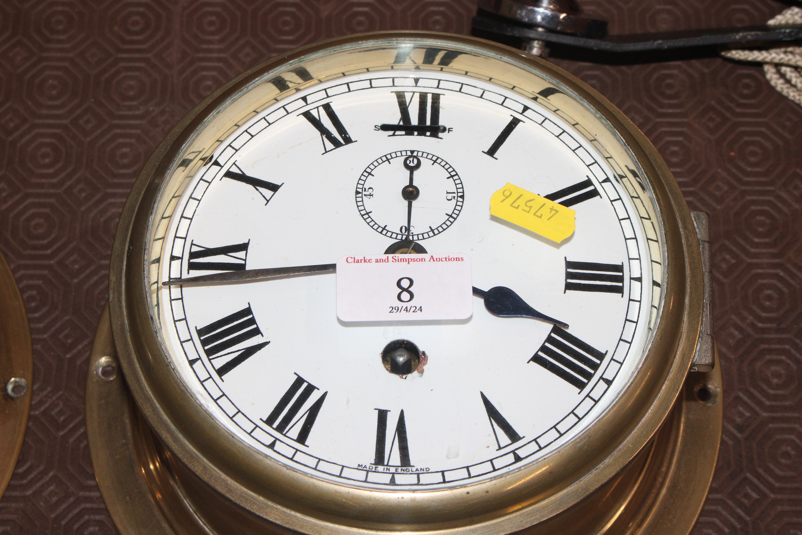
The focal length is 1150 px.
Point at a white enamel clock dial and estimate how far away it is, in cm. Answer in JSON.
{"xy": [367, 209], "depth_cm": 35.4}
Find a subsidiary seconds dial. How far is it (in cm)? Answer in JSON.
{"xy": [409, 195], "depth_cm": 35.6}
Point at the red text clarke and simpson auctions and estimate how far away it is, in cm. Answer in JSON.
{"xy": [403, 259], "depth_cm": 34.2}
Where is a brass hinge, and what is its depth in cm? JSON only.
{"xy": [706, 298], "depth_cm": 35.1}
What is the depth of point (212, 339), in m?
0.338
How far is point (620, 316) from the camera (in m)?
0.340
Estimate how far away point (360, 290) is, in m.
0.337
